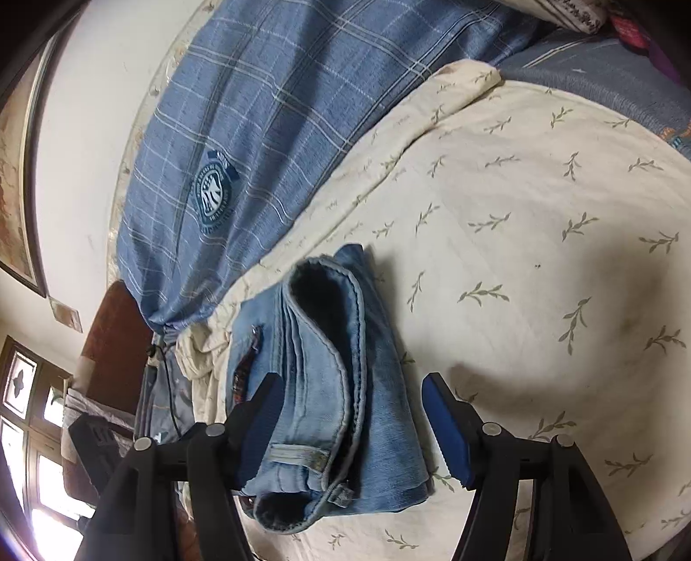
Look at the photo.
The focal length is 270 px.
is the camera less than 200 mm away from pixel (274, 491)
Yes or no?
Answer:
yes
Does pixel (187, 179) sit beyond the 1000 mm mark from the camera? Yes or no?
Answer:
no
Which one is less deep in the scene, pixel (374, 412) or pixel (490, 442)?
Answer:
pixel (490, 442)
